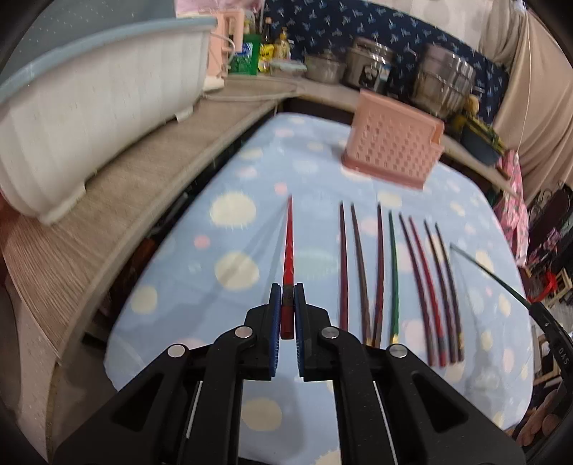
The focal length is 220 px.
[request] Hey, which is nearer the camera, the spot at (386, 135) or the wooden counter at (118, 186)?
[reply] The wooden counter at (118, 186).
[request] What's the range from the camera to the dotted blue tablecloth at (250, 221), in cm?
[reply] 27.6 cm.
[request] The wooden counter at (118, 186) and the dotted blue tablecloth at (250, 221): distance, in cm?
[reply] 17.6 cm.
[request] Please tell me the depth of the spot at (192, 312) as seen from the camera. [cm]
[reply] 19.1 cm.
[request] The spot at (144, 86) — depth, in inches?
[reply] 7.2 in.
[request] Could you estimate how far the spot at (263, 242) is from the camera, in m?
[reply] 0.258 m.
